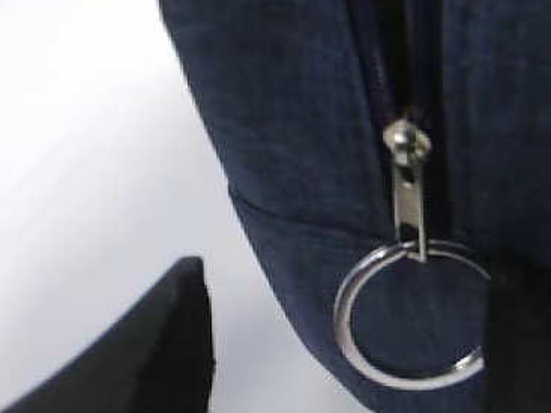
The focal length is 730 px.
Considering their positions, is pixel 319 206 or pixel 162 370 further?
pixel 319 206

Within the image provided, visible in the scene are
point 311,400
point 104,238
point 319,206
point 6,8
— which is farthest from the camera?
point 6,8

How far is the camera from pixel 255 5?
0.106 metres

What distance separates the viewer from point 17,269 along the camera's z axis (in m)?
0.301

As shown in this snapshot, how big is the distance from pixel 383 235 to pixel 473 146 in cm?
3.1

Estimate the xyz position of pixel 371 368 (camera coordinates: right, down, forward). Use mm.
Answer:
(18, 30, 136)

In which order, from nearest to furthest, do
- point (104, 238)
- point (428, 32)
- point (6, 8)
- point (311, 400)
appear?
point (428, 32) → point (311, 400) → point (104, 238) → point (6, 8)

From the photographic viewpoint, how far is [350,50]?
102 mm

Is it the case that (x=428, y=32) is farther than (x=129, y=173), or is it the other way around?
(x=129, y=173)

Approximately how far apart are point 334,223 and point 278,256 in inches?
0.73

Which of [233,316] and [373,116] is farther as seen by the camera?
[233,316]

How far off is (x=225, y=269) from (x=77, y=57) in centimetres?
20.2

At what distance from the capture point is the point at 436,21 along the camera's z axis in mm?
89

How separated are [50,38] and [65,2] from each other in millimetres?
41

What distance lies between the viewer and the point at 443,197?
11.0 centimetres

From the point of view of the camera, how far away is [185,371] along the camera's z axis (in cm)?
10.7

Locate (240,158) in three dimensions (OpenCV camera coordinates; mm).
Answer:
(-6, -9, 131)

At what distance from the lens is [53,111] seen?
1.240 ft

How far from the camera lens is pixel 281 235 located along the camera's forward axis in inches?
5.54

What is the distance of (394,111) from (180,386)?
0.048 metres

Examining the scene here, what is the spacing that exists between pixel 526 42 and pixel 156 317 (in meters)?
0.057

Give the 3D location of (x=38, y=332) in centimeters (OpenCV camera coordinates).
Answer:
(-8.2, 4.3, 27.3)

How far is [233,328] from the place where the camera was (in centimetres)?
24.4
